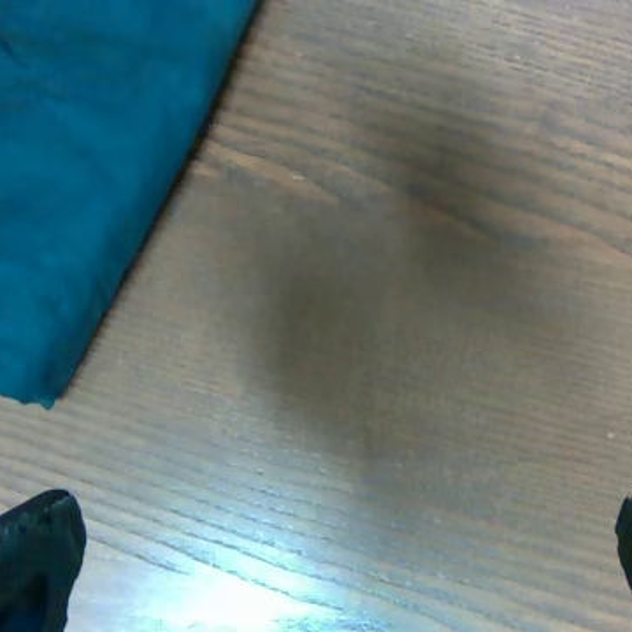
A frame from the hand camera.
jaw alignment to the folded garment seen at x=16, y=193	Left 0.137 m; up 0.016 m
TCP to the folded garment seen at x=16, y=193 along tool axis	0.158 m
